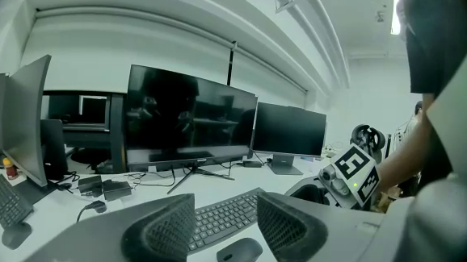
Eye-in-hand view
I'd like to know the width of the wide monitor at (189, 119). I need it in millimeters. Maybe 370 mm.
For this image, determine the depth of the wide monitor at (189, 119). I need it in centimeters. The wide monitor at (189, 119) sits about 48.3 cm away.
